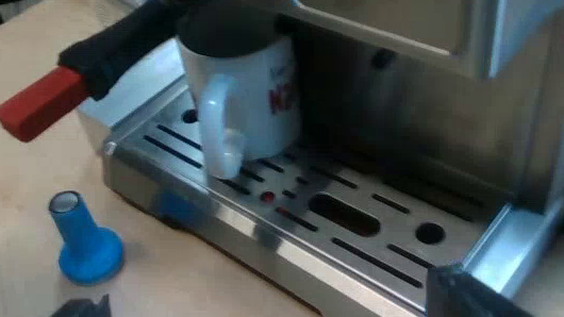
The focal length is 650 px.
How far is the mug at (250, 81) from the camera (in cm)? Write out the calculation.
True size ≈ 7.7 cm
Opposite edges: (190, 95), (295, 71)
Size in the image = √((295 - 190)² + (95 - 71)²) = 108 px
Depth = focal length × true size / size in the image = 650 × 7.7 / 108 = 46.3 cm
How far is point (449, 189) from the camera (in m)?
0.45
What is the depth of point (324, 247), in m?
0.42
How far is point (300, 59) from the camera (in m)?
0.49
